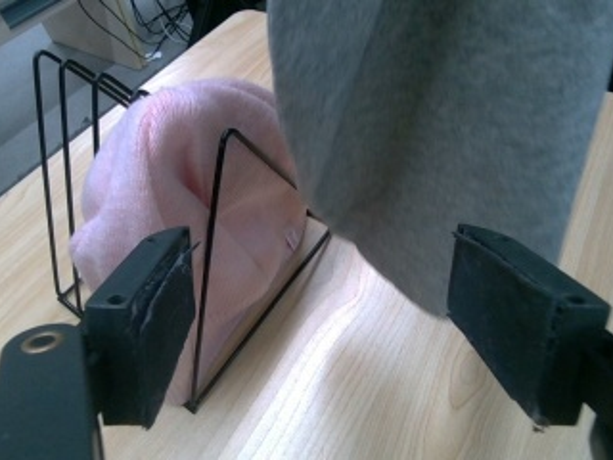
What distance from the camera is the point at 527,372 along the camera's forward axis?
7.5 cm

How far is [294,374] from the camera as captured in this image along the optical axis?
297 millimetres

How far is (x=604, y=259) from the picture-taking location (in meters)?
0.35

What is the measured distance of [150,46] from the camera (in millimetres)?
1657

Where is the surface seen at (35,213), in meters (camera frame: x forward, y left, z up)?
(0.398, 0.273, 0.016)

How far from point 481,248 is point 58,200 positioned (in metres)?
0.43

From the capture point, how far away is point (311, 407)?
0.28 m

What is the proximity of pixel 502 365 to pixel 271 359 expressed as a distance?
9.49 inches

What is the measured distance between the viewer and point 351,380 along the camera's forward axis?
0.29 m

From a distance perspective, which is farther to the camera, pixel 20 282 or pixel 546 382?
pixel 20 282

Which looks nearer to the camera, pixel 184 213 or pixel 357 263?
pixel 184 213

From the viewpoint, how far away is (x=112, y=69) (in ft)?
5.24

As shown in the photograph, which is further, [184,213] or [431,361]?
[431,361]

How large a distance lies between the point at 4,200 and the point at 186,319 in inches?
17.03

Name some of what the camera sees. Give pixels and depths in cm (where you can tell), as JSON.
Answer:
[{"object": "cloth", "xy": [447, 123]}, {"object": "pink knitted hat", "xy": [188, 202], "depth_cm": 18.4}, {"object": "black wire rack", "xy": [68, 181]}]

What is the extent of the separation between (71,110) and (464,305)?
1.68m

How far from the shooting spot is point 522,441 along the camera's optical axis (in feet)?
0.88

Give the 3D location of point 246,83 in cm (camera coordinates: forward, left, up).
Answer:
(20.4, 3.0, 7.3)
